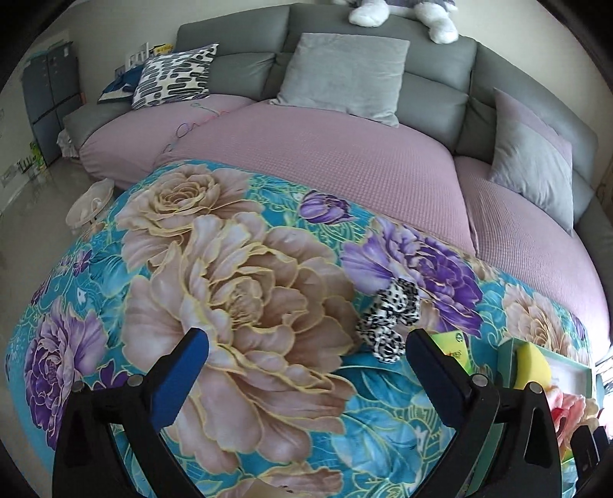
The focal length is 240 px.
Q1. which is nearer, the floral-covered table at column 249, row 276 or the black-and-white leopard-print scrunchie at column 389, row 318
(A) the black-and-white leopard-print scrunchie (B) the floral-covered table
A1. A

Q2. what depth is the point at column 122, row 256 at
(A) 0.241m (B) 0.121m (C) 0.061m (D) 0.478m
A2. A

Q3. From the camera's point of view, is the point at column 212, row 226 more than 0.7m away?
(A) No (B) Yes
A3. A

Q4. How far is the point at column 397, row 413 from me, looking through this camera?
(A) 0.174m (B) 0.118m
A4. A

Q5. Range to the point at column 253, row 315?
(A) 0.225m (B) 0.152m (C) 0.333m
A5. A

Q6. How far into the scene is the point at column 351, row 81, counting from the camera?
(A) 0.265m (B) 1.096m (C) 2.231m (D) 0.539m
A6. D

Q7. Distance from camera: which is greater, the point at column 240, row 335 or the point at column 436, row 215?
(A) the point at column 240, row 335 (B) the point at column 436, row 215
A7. B

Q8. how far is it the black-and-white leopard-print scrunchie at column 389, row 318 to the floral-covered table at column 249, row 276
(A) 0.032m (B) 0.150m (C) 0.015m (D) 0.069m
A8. B

